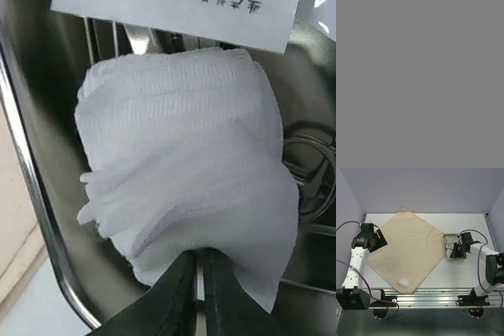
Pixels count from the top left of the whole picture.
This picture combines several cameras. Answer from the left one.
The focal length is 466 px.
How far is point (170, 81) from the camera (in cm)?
12.4
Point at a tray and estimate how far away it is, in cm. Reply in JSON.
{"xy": [36, 116], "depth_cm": 12.7}
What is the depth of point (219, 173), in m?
0.12
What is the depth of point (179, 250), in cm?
13.6
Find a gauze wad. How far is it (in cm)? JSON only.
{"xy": [186, 161], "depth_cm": 12.5}
